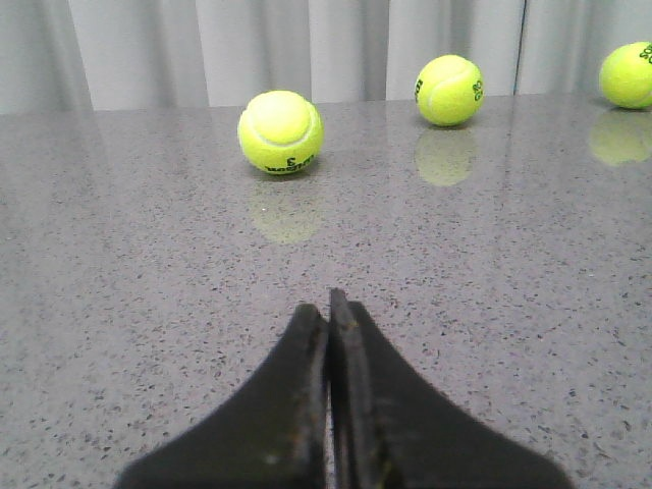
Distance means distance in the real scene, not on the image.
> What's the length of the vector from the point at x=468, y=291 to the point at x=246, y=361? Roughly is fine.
I get 115mm.
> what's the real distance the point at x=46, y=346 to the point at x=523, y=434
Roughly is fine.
Roughly 207mm.
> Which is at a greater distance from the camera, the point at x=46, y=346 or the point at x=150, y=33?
The point at x=150, y=33 is further away.
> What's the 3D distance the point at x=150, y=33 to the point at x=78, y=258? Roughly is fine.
About 420mm, straight-line.
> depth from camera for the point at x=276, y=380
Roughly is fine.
Close to 83mm.
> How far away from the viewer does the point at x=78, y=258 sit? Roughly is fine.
It's 306mm away.
